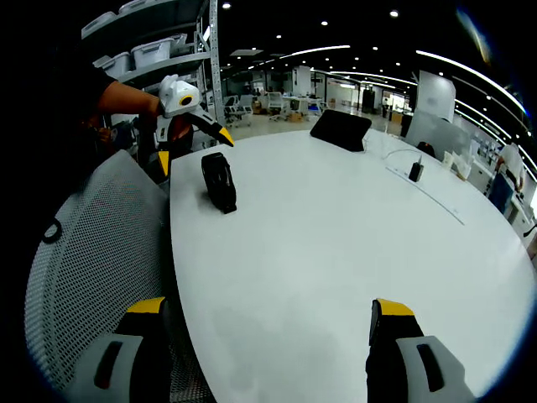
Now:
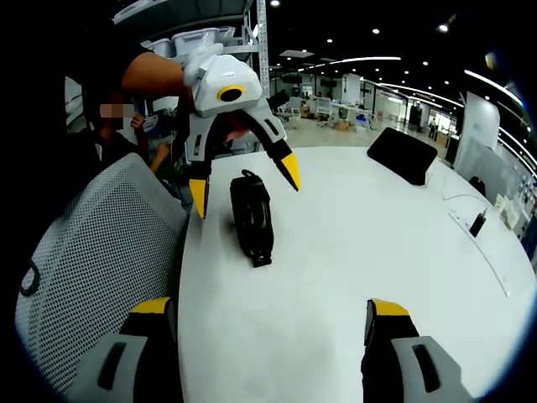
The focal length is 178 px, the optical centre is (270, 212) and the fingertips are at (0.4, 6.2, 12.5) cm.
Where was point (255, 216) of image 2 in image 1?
[221, 175]
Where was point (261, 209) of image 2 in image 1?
[224, 171]
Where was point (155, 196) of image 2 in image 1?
[142, 182]
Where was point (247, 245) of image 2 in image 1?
[217, 199]
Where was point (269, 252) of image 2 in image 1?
[234, 203]
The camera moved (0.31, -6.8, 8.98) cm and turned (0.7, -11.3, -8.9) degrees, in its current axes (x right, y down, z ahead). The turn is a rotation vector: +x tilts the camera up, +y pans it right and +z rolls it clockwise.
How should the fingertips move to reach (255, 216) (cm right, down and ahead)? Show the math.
Same point in image 1: (221, 175)
Lens distortion: small
Corrected for the turn = (221, 175) rotated by (-0.7, 11.3, 8.9) degrees = (263, 174)
Shift in y = 174 − 216 = -42 px
Pixels from centre = 174 − 212 = -38 px
Depth = (focal length × move down − pixels from centre × move ahead) / shift = (178 × (-6.8) − (-38) × 8.98) / (-42) = (-1210.4 − (-341.24)) / (-42) = -869.16 / (-42) = 20.7 cm
Right of the camera = (x − centre x) × depth / focal length = (255 − 270) × 20.7 / 178 = -1.7 cm
Down from the camera = (y − centre y) × depth / focal length = (216 − 212) × 20.7 / 178 = 0.5 cm
Offset = (right, down, depth) − fingertips = (-1.7, 0.5, 20.7) − (0.4, 6.2, 12.5) = (-2.1, -5.7, 8.2) cm
Would the fingertips close on that exact spot? no
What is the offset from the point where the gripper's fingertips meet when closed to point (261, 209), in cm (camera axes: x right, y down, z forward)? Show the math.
Same point in image 1: (224, 171)
Lens distortion: too large to triangulate
Estimated depth ≈ 21.0 cm
Right of the camera = (x − centre x) × depth / focal length = (261 − 270) × 21.0 / 178 = -1.1 cm
Down from the camera = (y − centre y) × depth / focal length = (209 − 212) × 21.0 / 178 = -0.4 cm
Offset = (right, down, depth) − fingertips = (-1.1, -0.4, 21.0) − (0.4, 6.2, 12.5) = (-1.5, -6.6, 8.5) cm
Would the fingertips close on that exact spot? no
